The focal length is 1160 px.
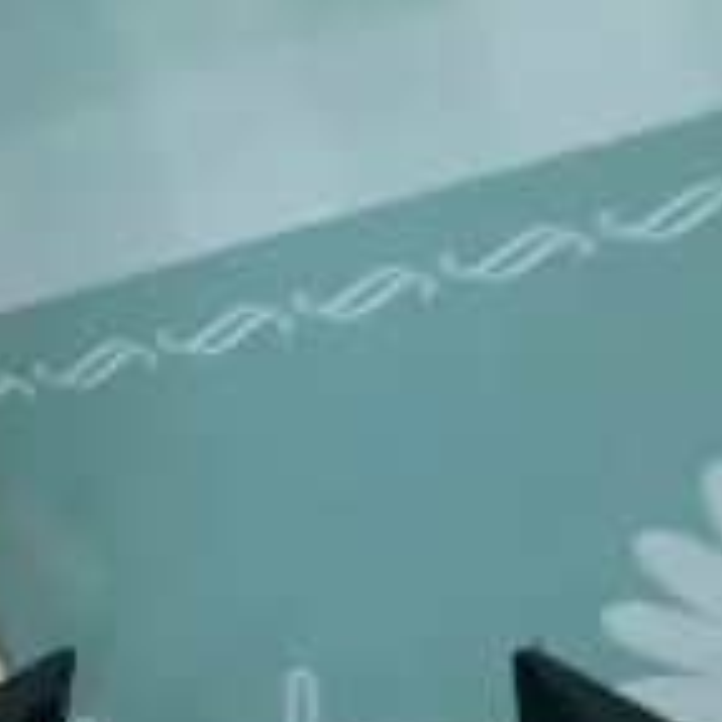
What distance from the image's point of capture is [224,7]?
0.898 ft

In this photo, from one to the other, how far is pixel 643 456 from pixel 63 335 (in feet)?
0.481

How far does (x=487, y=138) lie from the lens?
0.882ft

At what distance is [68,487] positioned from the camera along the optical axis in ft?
0.990

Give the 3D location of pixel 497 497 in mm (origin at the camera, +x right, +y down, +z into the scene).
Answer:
(33, 33, 280)

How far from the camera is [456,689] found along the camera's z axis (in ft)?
0.958

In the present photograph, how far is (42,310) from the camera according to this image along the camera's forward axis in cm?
29.4

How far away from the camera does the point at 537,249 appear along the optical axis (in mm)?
270

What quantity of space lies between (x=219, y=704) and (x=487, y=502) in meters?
0.093

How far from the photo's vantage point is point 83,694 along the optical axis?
0.312 meters

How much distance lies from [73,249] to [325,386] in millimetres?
72

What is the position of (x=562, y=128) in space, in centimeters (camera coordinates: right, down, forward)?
(4.5, -5.1, 26.6)

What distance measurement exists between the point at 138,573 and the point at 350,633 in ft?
0.193

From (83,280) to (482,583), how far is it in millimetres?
125

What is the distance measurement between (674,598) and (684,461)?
33 millimetres

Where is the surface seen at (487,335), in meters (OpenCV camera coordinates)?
(0.029, -0.006, 0.275)

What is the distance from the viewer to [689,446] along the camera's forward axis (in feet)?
0.884

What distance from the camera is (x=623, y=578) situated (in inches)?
10.89
